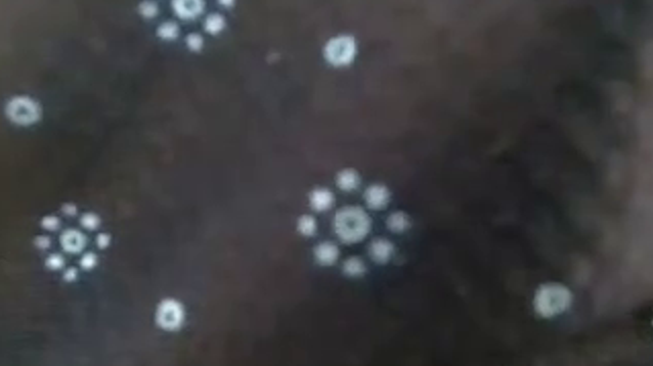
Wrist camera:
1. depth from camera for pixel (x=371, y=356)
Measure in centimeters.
around 5.9 centimeters
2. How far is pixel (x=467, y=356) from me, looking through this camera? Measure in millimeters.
around 58 millimeters
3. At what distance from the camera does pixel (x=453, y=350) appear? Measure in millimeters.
around 58 millimeters
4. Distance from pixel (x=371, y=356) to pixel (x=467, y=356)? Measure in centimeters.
around 0.9 centimeters
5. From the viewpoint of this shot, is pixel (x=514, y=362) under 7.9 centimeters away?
yes
